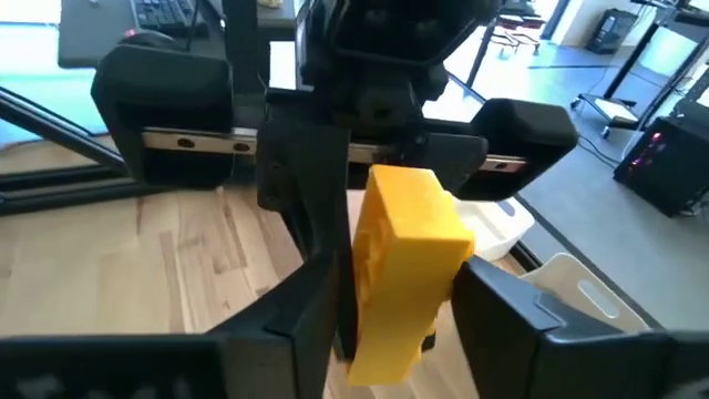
the yellow block distance (gripper tips):
2cm.
